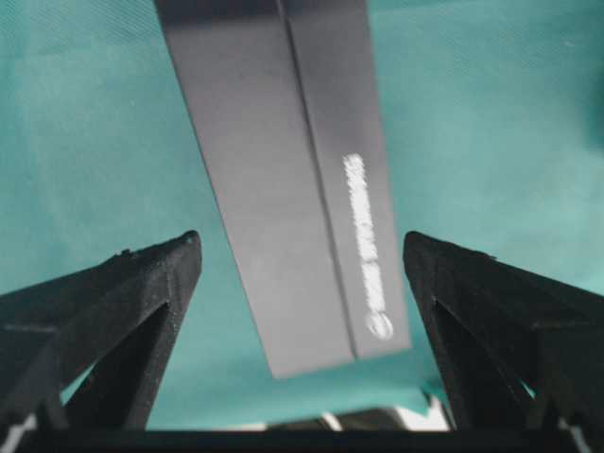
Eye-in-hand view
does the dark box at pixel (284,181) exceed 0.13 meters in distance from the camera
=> Yes
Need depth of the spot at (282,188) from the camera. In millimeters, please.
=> 176 millimeters
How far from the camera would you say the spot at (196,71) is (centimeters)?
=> 15.4 centimeters
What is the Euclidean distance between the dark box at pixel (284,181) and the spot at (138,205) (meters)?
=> 0.122 meters
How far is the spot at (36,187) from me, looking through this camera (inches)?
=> 10.3 inches
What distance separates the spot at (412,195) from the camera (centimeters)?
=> 29.9 centimeters
